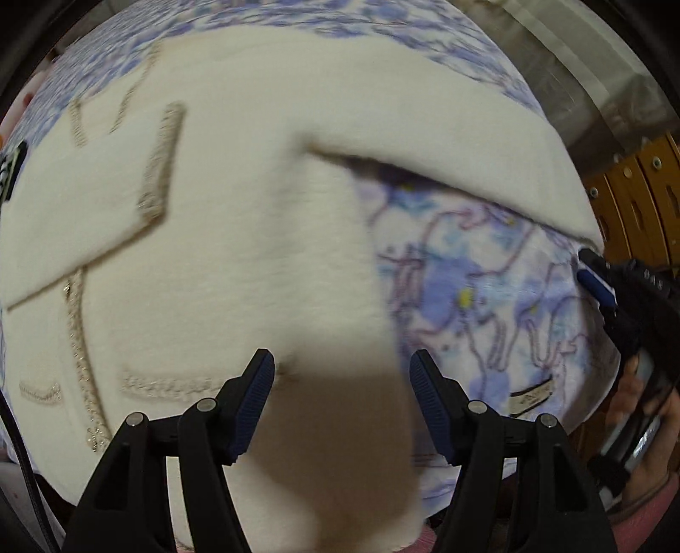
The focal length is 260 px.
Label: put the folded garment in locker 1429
(1) the depth at the large cream coat at (238, 204)? (Unit: mm) No need to be exact.
Solution: That's 149 mm.
(2) Tell me the distance from the viewpoint to the spot at pixel (179, 269). (Unit: mm) No need to be exact.
Solution: The depth is 143 mm.
(3) Taking depth into account, what's the distance between the blue floral bedsheet at (476, 289) and the large cream coat at (238, 204)? (Unit: mm) No need to be exact.
Solution: roughly 167 mm
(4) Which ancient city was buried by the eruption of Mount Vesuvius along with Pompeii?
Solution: Herculaneum was buried by the same eruption in 79 AD.
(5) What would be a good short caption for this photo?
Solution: A cream knit-like garment with braided trim lies on a blue and purple patterned cloth in front of a robot gripper.
(6) Is the blue floral bedsheet at (476, 289) at less than 300 mm from the camera? Return a boolean.
Solution: true
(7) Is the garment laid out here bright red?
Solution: No, the garment is cream or off-white.
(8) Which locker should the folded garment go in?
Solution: It should go in locker 1429.
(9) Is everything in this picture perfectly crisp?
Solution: No, parts of the picture look soft and a bit blurry.
